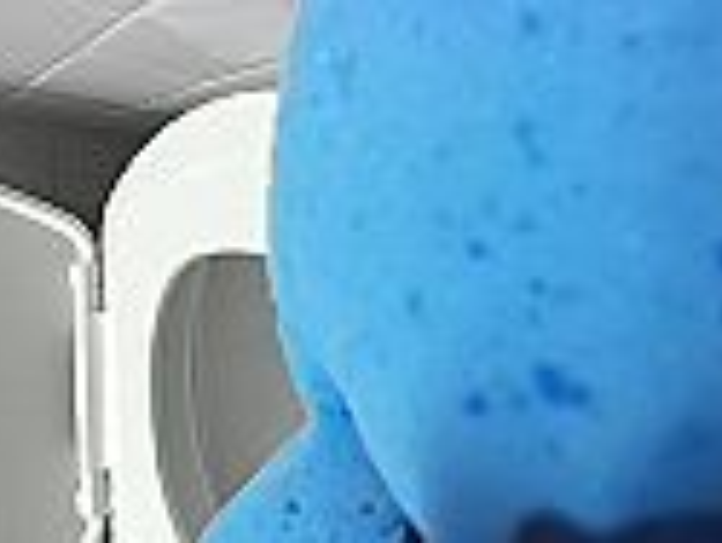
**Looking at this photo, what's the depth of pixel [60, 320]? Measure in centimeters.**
Somewhere near 42.0 centimeters.

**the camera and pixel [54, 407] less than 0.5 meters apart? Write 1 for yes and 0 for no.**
1

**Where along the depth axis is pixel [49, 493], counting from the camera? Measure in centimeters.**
40.9 centimeters or so.

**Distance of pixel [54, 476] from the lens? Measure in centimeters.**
Somewhere near 41.2 centimeters.

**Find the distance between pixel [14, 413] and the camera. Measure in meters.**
Approximately 0.403 meters.

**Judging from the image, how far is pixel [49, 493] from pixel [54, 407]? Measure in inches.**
Around 2.7 inches.

